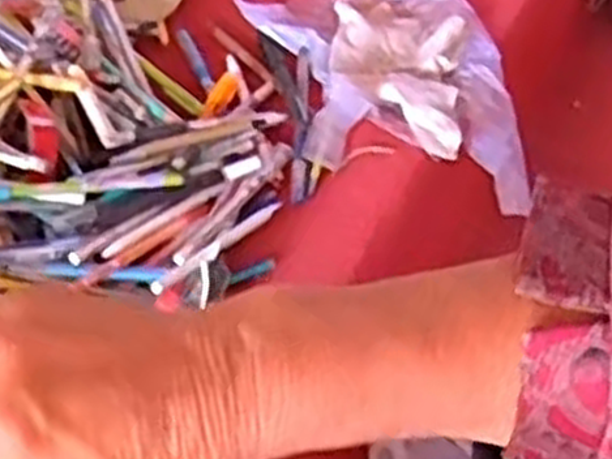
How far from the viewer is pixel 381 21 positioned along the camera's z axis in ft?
2.882

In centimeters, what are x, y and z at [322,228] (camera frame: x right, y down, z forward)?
(1.2, -0.1, 75.4)

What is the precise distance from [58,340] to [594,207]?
0.180 metres

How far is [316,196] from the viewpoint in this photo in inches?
30.21

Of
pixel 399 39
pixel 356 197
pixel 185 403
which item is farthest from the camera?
pixel 399 39

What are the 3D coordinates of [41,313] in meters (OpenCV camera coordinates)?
(-0.076, 0.024, 0.296)

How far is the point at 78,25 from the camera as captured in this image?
0.814 meters

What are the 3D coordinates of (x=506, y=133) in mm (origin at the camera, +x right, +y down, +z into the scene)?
(162, -78, 831)

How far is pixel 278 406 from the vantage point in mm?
303

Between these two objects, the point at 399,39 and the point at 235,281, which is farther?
the point at 399,39

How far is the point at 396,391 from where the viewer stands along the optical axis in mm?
313

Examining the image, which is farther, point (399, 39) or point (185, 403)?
point (399, 39)

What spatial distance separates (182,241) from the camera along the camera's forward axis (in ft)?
2.327

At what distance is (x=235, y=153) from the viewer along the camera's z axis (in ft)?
2.556

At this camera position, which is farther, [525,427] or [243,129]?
[243,129]

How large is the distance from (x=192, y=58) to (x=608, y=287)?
0.592m

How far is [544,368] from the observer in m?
0.310

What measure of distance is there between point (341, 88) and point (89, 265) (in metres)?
0.242

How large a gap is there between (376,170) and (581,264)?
47.1 centimetres

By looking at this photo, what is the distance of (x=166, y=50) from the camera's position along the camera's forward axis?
85.4cm

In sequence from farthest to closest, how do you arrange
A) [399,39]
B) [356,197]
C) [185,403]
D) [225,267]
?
[399,39] → [356,197] → [225,267] → [185,403]

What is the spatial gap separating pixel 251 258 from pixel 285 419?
16.89 inches

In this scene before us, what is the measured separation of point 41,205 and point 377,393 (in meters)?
0.443
